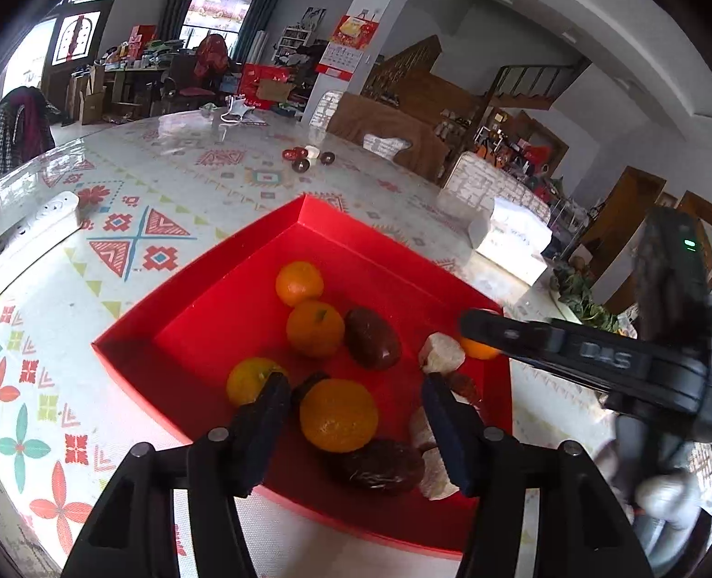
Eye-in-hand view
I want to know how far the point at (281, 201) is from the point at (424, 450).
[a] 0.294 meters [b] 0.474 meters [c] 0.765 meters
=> a
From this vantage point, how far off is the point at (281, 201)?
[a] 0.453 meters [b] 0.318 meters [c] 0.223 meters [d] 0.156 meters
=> b
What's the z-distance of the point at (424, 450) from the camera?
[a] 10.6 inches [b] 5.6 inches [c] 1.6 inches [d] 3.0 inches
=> b
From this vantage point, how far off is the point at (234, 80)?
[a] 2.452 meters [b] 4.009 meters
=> a
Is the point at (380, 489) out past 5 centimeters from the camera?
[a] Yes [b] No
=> a
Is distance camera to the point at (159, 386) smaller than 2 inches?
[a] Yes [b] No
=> b
